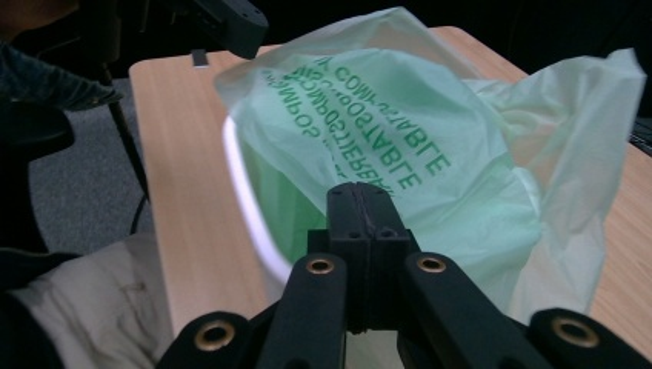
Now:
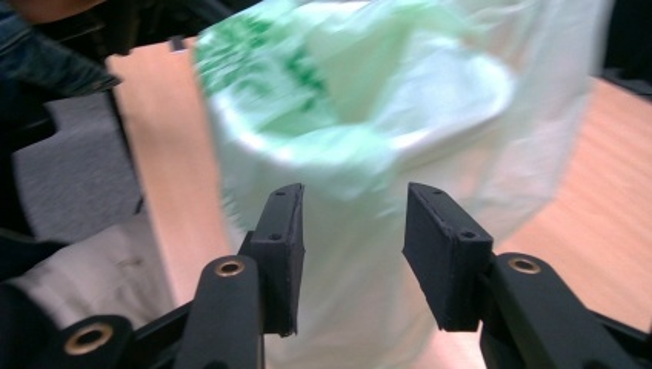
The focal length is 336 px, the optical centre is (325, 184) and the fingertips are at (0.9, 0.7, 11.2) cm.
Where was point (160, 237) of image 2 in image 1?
[166, 276]
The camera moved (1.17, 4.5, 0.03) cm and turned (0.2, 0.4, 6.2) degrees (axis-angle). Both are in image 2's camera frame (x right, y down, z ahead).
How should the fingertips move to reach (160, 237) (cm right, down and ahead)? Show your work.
Match in image 1: (166, 276)
Lens distortion: small
Without the rotation = (166, 276) rotated by (-0.2, -0.4, -6.2) degrees = (174, 294)
Parallax in y = 294 − 237 = 57 px
Pixels from centre = 294 − 184 = 110 px
Depth = (focal length × move down − pixels from centre × move ahead) / parallax = (336 × 4.5 − 110 × 0.03) / 57 = (1512 − 3.3) / 57 = 1508.7 / 57 = 26.5 cm
Right of the camera = (x − centre x) × depth / focal length = (160 − 325) × 26.5 / 336 = -13.0 cm
Down from the camera = (y − centre y) × depth / focal length = (237 − 184) × 26.5 / 336 = 4.2 cm
Offset = (right, down, depth) − fingertips = (-13.0, 4.2, 26.5) − (0.9, 0.7, 11.2) = (-13.9, 3.5, 15.3) cm
Would closing now pinch that exact spot? no
